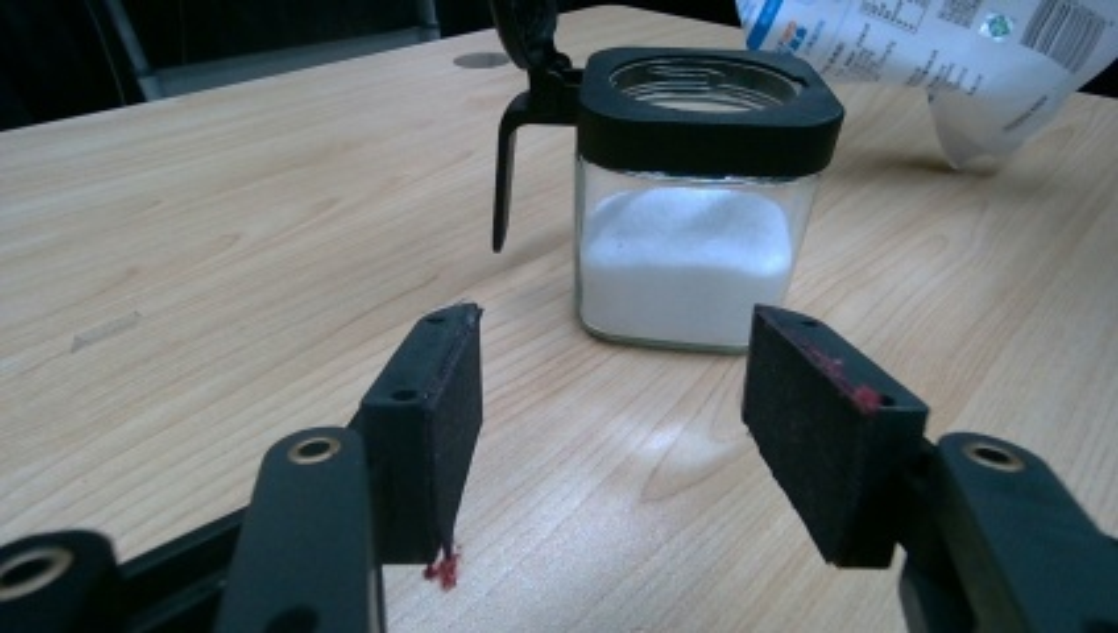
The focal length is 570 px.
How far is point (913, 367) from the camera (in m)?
0.193
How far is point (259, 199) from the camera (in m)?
0.293
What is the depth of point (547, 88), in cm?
17.1
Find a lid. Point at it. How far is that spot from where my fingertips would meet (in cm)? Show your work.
Where the fingertips would meet: at (608, 355), depth ~ 11.4 cm
Lid: at (689, 112), depth ~ 15.2 cm
Ahead = object depth - fingertip depth = 15.2 - 11.4 = 3.8 cm
Right of the fingertips ~ 2.5 cm
Down from the fingertips ~ -6.2 cm
Distance = sqrt(ahead**2 + right**2 + down**2) = sqrt(3.8**2 + 2.5**2 + (-6.2)**2) = 7.7 cm
